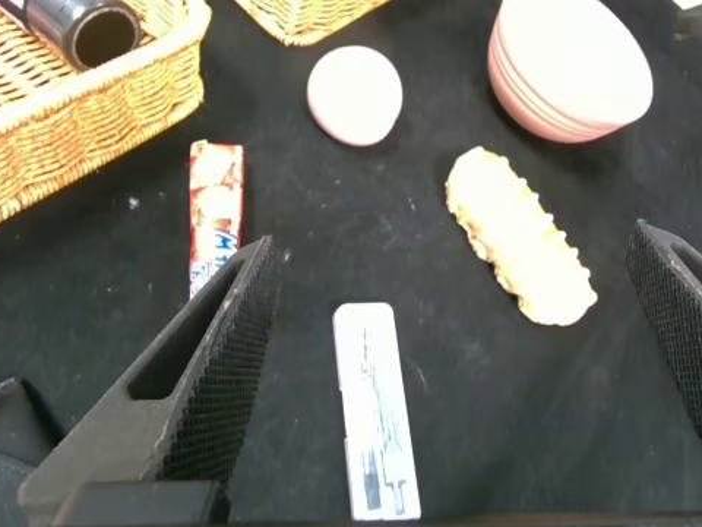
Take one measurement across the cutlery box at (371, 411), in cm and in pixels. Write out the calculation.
Physical size ≈ 3.5 cm
Endpoints: (344, 415), (405, 408)
Size in the image = √((405 - 344)² + (415 - 408)²) = 61 px
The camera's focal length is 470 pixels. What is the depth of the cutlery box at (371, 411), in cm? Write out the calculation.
Depth = focal length · physical size / size in the image = 470 · 3.5 / 61 = 27.0 cm
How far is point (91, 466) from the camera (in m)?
0.064
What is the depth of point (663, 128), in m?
0.507
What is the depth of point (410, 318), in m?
0.307
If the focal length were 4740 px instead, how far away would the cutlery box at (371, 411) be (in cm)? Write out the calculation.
Depth = focal length · physical size / size in the image = 4740 · 3.5 / 61 = 272.0 cm
